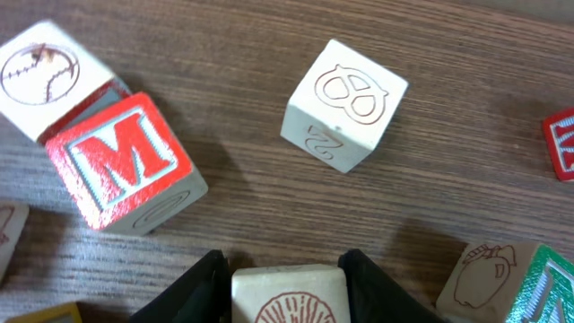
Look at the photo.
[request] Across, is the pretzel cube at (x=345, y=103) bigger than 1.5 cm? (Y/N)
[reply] Y.
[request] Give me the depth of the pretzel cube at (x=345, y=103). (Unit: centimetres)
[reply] Depth: 9.3 cm.
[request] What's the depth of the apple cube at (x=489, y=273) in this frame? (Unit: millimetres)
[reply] I'd say 94 mm.
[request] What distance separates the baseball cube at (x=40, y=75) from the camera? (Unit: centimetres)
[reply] Maybe 8.6 cm.
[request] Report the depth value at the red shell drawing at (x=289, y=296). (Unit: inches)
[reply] 2.9 in.
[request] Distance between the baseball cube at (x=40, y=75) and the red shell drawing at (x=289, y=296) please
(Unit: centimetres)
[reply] Straight line: 9.6 cm.
